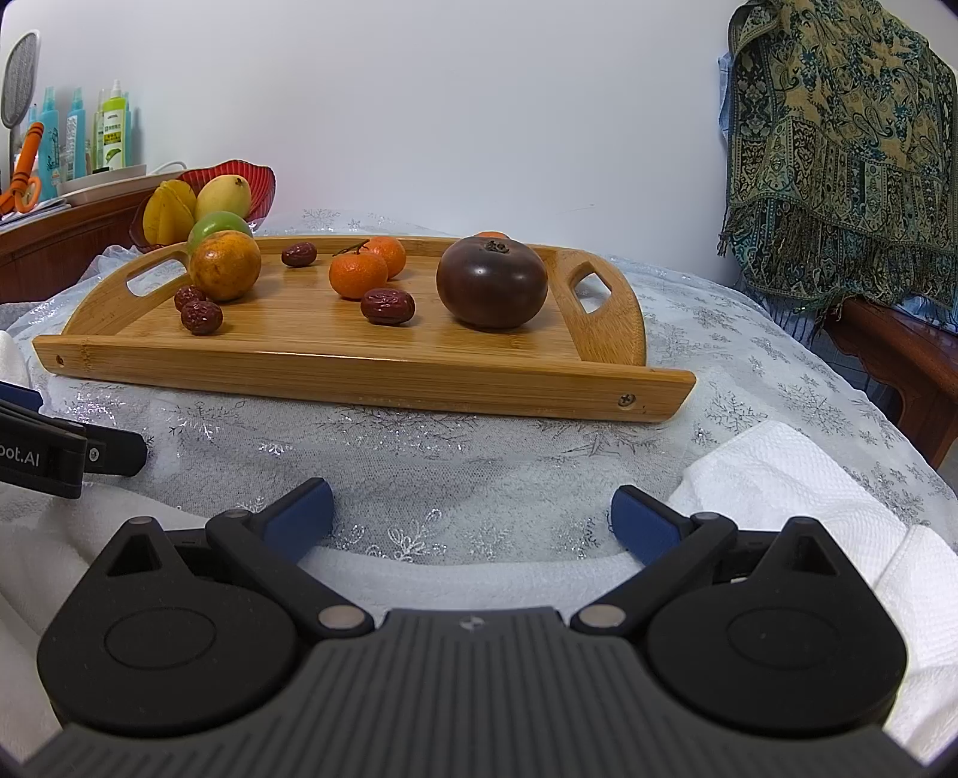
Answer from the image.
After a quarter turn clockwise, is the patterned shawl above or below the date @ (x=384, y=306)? below
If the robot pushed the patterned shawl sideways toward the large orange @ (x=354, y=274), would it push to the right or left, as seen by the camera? left
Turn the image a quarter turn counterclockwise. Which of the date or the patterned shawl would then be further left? the patterned shawl
